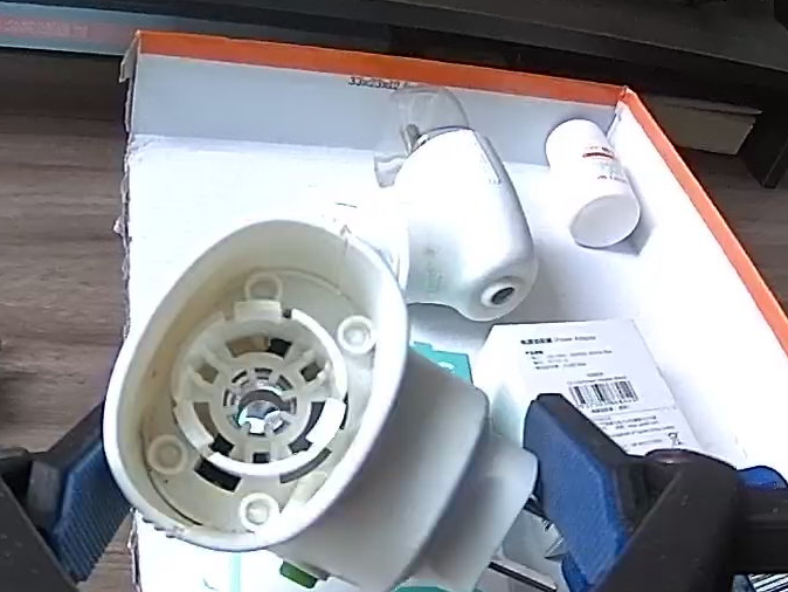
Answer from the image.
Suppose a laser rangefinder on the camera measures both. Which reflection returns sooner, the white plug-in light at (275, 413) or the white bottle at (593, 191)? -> the white plug-in light
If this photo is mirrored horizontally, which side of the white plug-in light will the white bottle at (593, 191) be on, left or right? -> left
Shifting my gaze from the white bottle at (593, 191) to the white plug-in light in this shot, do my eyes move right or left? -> left
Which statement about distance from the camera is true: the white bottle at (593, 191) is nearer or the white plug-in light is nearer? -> the white plug-in light is nearer
